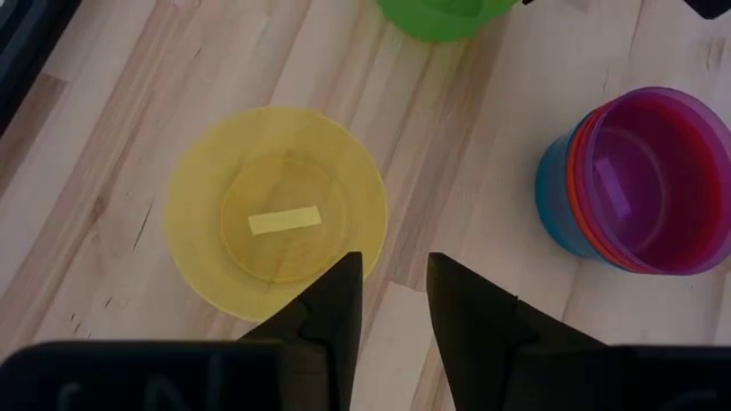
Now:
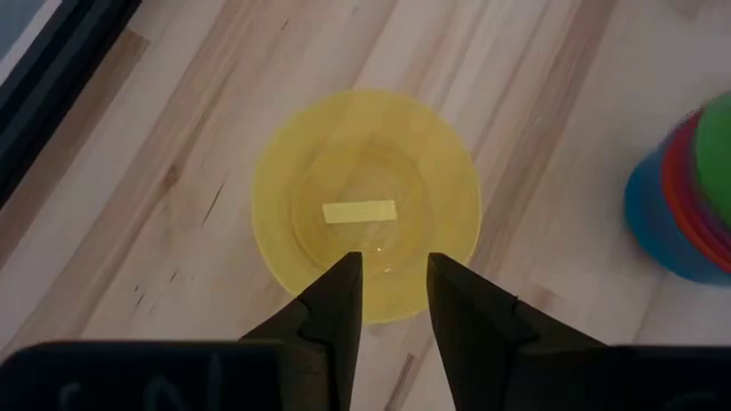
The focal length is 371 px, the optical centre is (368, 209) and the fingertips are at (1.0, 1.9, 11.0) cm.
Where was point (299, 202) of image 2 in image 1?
[226, 217]
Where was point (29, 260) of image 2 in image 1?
out of view
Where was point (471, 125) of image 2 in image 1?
[385, 130]
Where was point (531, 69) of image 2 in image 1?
[437, 73]
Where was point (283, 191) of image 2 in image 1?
[208, 208]
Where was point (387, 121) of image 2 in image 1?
[303, 135]
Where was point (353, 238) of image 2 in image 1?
[280, 246]
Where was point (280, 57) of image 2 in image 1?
[195, 84]
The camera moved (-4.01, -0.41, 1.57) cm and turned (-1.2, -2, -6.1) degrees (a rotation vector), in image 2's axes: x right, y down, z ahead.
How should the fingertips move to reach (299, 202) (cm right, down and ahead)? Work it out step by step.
Match in image 1: (226, 217)
Lens distortion: small
With the camera's turn undone = (226, 217) rotated by (1.2, 2, 6.1) degrees = (241, 195)
Shift in x = 241 - 299 = -58 px
Pixels from centre = 241 - 368 = -127 px
Depth = (focal length * move right - pixels from centre * move ahead) / shift = (371 * (-4.01) - (-127) * 1.57) / (-58) = (-1487.71 - (-199.39)) / (-58) = -1288.32 / (-58) = 22.2 cm
Right of the camera = (x - centre x) * depth / focal length = (299 - 368) * 22.2 / 371 = -4.1 cm
Down from the camera = (y - centre y) * depth / focal length = (202 - 209) * 22.2 / 371 = -0.4 cm
Offset = (right, down, depth) - fingertips = (-4.1, -0.4, 22.2) - (1.0, 1.9, 11.0) = (-5.1, -2.3, 11.2) cm
If I closed now, would that point be between the fingertips? no
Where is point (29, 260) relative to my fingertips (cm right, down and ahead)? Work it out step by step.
Match in image 1: out of view, so can't triangulate
Depth by eye: about 19.0 cm
Right of the camera: about -17.6 cm
Down from the camera: about 2.7 cm
Offset = (right, down, depth) - fingertips = (-17.6, 2.7, 19.0) - (1.0, 1.9, 11.0) = (-18.6, 0.8, 8.0) cm
If I closed now, would that point be between the fingertips? no
